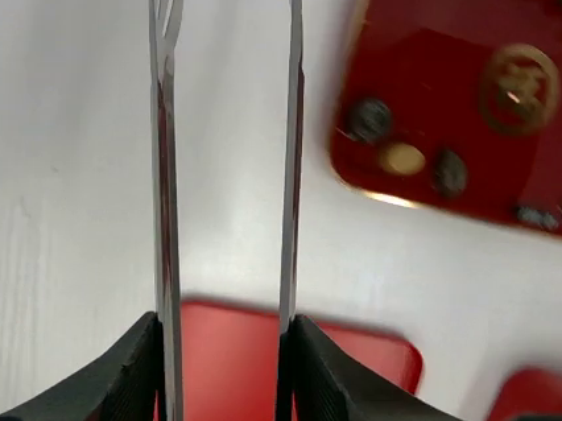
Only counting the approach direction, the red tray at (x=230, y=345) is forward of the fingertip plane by 4.0in.
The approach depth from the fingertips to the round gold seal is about 8.5in.
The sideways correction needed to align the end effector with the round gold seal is 7.3in right.
